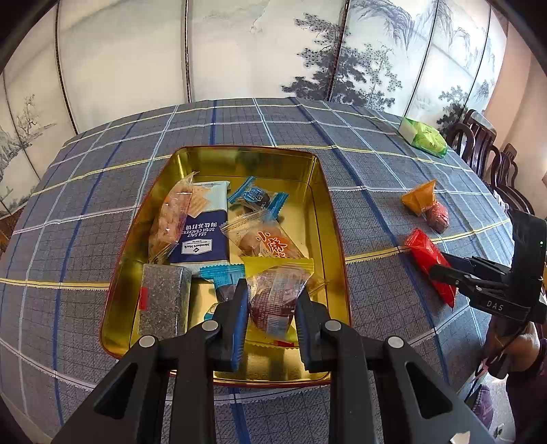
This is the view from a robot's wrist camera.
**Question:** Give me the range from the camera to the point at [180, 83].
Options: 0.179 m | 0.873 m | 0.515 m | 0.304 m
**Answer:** 0.515 m

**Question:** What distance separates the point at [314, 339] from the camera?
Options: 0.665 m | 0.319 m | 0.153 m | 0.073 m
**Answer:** 0.073 m

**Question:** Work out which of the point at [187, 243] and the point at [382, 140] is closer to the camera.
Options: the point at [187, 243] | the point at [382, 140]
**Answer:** the point at [187, 243]

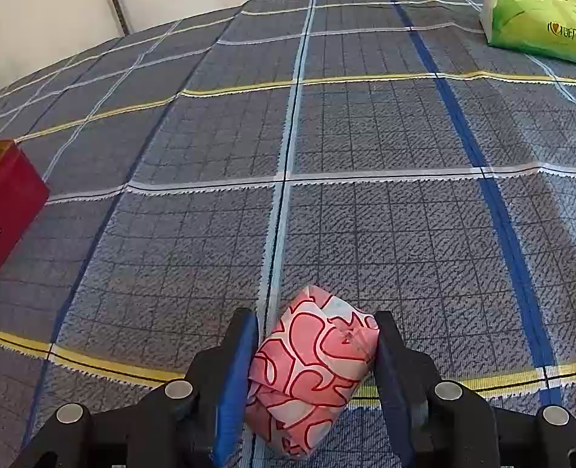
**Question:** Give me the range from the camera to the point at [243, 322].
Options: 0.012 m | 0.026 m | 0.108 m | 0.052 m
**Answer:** 0.108 m

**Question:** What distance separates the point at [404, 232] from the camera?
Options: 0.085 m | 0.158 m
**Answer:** 0.158 m

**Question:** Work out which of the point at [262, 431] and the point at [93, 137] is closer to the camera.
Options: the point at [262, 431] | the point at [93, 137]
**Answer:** the point at [262, 431]

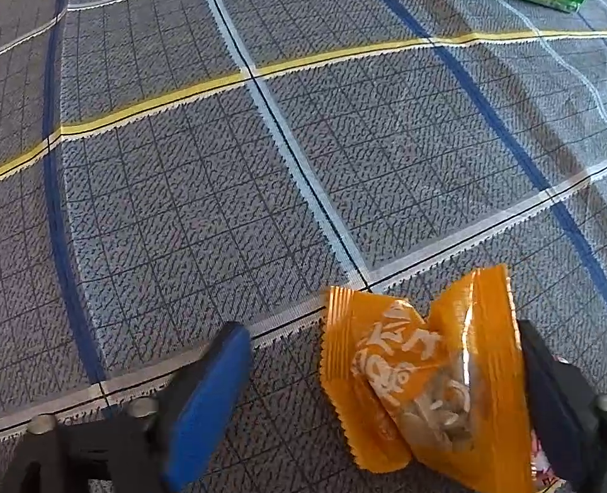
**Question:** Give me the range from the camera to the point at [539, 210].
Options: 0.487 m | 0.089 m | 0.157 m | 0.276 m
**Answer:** 0.157 m

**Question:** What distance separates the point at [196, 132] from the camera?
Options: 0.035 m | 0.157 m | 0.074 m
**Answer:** 0.157 m

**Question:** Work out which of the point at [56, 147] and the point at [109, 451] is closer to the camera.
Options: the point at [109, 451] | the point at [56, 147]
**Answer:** the point at [109, 451]

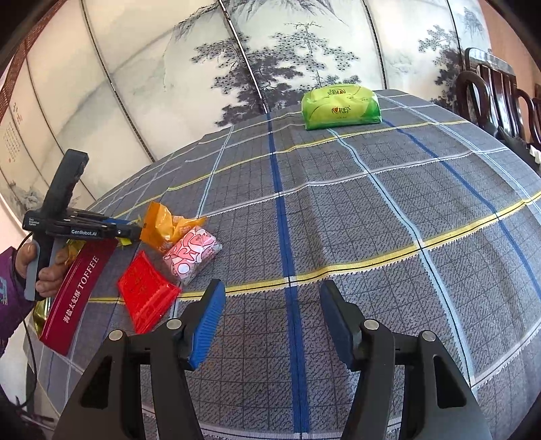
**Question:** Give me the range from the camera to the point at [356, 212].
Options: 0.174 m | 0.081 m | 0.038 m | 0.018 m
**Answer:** 0.174 m

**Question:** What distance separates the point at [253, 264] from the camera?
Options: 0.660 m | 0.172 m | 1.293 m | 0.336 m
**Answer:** 0.172 m

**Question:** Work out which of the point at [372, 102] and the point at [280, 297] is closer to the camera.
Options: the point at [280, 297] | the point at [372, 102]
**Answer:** the point at [280, 297]

